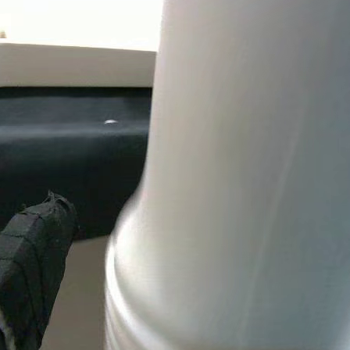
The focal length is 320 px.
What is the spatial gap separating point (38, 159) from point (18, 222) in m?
0.091

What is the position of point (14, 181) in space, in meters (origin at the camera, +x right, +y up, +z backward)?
(-0.083, -0.003, -0.158)

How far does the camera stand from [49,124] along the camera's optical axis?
0.171m

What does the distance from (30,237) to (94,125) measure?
117 mm

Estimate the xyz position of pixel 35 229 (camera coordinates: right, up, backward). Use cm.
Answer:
(-3.4, -1.3, -7.4)

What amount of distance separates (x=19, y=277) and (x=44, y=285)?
0.039 ft

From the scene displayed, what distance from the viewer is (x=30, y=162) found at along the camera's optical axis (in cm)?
15.9

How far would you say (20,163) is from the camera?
0.516 ft

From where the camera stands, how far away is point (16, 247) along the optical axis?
66mm

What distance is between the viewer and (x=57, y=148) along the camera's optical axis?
0.541ft

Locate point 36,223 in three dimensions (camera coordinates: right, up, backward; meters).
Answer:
(-0.035, -0.012, -0.076)

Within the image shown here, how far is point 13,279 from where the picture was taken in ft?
0.202

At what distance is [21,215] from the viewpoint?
3.24 inches

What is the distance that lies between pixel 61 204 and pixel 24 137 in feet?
0.271

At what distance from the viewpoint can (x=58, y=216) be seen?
3.48 inches

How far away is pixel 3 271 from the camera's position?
0.060 meters
